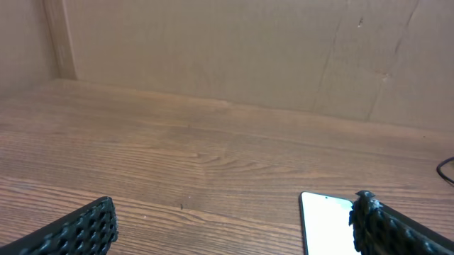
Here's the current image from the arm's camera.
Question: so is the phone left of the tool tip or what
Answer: no

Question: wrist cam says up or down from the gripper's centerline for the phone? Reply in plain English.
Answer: Camera frame says down.

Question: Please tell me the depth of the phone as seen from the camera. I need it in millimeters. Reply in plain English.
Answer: 320 mm or so.

